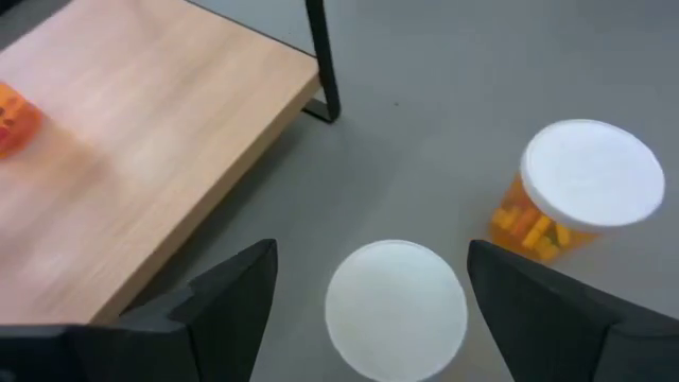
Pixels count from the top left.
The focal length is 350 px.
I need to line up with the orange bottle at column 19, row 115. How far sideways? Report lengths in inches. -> Left 7.1 in
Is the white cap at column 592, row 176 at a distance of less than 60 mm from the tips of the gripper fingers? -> No
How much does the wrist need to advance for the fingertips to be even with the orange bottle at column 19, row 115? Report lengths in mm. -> 84 mm
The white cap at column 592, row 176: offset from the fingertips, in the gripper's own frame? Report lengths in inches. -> Right 2.9 in, up 0.9 in, forward 0.5 in
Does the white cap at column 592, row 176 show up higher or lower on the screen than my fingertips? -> Higher
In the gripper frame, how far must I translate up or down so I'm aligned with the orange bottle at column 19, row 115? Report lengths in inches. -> Up 1.3 in
